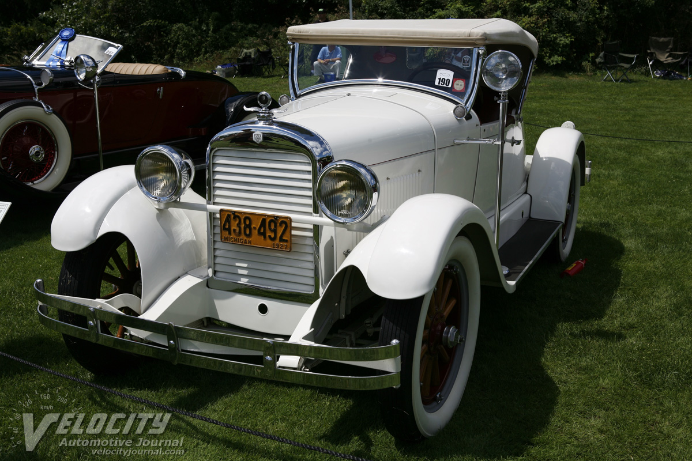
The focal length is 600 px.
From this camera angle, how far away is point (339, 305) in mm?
2738

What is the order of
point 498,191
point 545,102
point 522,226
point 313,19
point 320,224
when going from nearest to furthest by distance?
point 320,224
point 498,191
point 522,226
point 545,102
point 313,19

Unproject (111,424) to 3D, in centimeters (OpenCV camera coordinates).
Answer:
(-110, 91, 282)

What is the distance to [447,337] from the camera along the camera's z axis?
2.72m

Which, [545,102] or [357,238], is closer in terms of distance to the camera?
[357,238]

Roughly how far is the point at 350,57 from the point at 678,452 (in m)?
2.82

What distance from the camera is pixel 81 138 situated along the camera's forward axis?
652cm

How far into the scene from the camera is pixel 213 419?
2432 millimetres

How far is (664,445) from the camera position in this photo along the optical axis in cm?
263

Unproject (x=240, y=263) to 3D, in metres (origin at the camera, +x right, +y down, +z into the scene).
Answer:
(-0.51, 0.16, 2.92)

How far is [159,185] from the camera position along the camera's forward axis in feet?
9.77

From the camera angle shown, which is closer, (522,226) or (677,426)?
(677,426)

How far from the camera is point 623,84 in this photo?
51.4 ft

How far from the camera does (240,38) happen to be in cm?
2094

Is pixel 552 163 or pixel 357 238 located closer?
pixel 357 238

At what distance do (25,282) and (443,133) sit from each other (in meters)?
3.25

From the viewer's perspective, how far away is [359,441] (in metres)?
2.68

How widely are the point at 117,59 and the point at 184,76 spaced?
42.5 feet

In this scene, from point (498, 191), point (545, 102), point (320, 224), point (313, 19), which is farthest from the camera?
point (313, 19)

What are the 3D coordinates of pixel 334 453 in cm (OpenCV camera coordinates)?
(-5, 86, 232)

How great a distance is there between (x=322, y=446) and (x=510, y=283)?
132 centimetres

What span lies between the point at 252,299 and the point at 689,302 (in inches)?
119

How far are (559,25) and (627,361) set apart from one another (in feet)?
53.7
